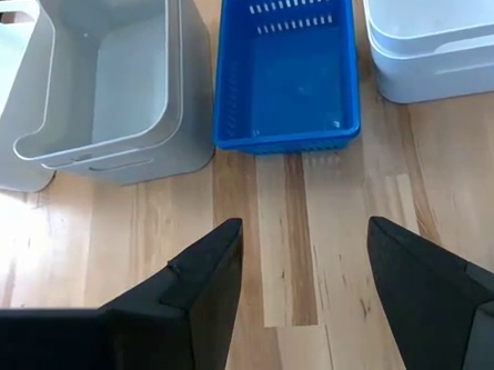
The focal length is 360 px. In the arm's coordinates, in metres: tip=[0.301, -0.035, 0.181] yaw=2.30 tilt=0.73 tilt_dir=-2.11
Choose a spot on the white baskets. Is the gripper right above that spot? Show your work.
White baskets: pixel (474, 37)
Spot straight below the gripper: (353, 277)
Gap right in the picture ≈ 0.091 m
Gap up in the picture ≈ 0.136 m
Picture right, in the arm's axes = (cos(yaw), sin(yaw)) = (cos(2.30), sin(2.30)) = (-0.666, 0.746)
Picture up, in the arm's axes = (-sin(yaw), cos(yaw)) = (-0.746, -0.666)
Move = gap right × picture right + gap up × picture up = 0.091 × (-0.666, 0.746) + 0.136 × (-0.746, -0.666) = (-0.162, -0.023) m
New position = tip + move = (0.301, -0.035) + (-0.162, -0.023) = (0.139, -0.058) m
Distance to move = √((-0.162)² + (-0.023)²) = 0.164 m
Lined up (within 0.02 m)? 0.164 ≥ 0.02, so no
